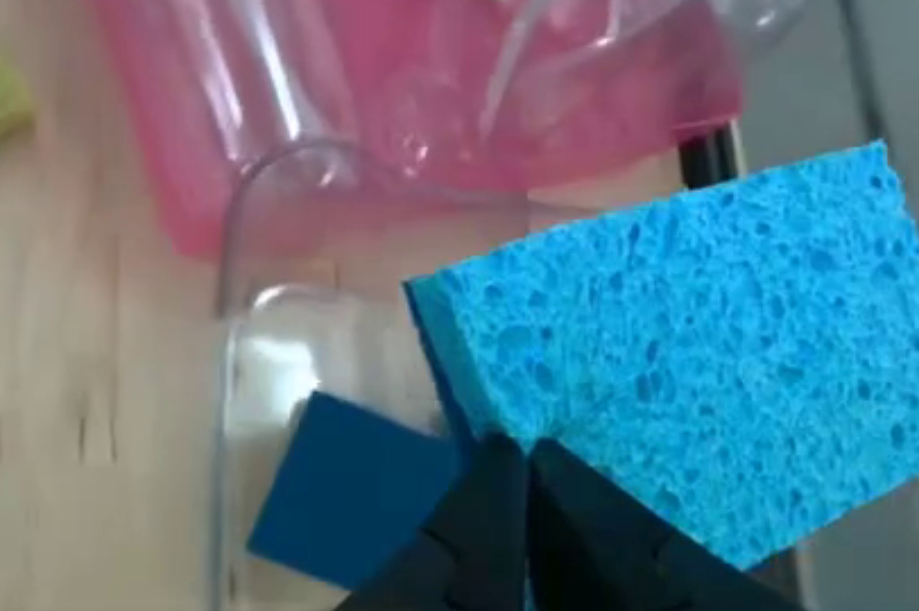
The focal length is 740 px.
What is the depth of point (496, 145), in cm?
30.1
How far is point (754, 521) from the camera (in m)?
0.124
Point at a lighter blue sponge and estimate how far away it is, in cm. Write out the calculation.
Position in the image: (702, 336)
Edges: (643, 206), (765, 557)
Size in pixels = sqrt((765 - 643)^2 + (557 - 206)^2) = 372 px
Real size ≈ 6.3 cm
Depth = focal length * real size / size in pixels = 740 * 6.3 / 372 = 12.5 cm
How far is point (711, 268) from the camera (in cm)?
12.9
